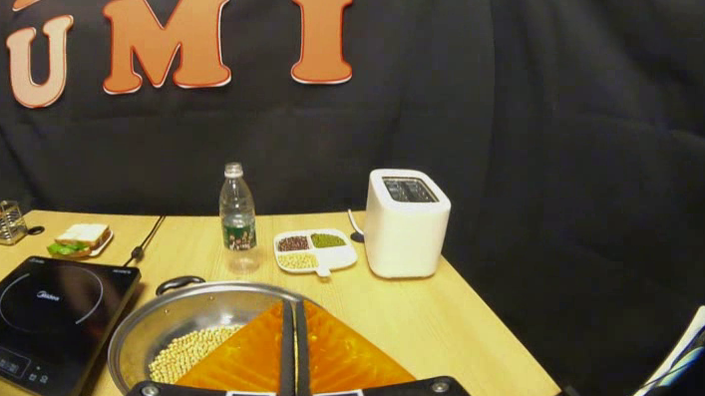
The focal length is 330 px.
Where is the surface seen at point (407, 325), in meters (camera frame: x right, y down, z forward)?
(0.089, 0.214, 0.440)

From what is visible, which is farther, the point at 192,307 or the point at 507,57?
the point at 507,57

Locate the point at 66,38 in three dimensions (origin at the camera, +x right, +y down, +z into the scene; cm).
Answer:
(-73.4, -46.9, 48.4)

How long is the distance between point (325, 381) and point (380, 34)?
2.855 ft

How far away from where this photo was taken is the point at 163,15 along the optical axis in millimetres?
577

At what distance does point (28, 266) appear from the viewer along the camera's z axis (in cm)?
34.0

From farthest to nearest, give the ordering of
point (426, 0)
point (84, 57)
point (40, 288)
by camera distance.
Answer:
1. point (426, 0)
2. point (84, 57)
3. point (40, 288)

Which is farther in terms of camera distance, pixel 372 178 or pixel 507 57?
pixel 507 57

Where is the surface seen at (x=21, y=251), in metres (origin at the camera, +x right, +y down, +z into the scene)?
(-0.729, 0.177, 0.424)

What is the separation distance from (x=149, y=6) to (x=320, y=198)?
0.76 meters

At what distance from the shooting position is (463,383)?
323mm

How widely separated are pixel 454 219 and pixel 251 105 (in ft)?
2.32

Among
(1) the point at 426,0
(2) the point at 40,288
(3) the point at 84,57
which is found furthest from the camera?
(1) the point at 426,0

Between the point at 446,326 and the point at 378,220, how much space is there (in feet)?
0.73

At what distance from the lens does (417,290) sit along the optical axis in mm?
522

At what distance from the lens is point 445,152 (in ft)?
2.96

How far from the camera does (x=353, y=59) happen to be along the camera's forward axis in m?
0.77

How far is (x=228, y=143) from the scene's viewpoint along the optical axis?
2.535ft

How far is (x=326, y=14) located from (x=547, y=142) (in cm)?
68.7

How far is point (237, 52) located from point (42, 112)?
1.994 ft

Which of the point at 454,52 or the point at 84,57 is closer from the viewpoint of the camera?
the point at 84,57

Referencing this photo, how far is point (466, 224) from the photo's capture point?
98.7 cm

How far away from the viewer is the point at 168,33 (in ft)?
1.97
